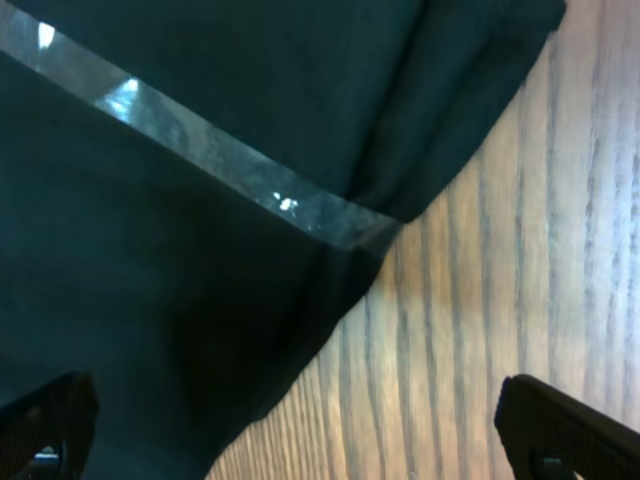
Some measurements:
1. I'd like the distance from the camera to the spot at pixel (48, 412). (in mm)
Maybe 75 mm.
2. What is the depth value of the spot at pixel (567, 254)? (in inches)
It's about 6 in away.
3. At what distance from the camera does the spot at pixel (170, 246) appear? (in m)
I'd estimate 0.15 m.
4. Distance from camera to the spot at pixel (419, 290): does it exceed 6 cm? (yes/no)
yes
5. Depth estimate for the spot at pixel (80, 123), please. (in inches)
The depth is 6 in.
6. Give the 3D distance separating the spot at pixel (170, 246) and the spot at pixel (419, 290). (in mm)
About 89 mm, straight-line.
